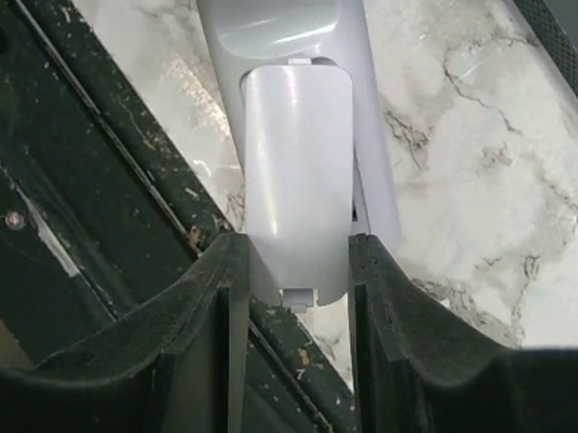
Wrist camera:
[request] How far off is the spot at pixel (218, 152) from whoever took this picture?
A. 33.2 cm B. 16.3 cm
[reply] A
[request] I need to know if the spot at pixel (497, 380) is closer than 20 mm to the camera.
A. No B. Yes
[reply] A
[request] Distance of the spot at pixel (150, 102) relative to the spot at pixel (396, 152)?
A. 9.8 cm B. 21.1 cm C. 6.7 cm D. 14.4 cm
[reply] D
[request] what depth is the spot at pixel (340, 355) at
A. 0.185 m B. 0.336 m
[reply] B
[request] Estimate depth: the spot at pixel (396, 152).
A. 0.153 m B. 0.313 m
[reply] B
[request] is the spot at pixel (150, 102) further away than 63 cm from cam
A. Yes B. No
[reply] B
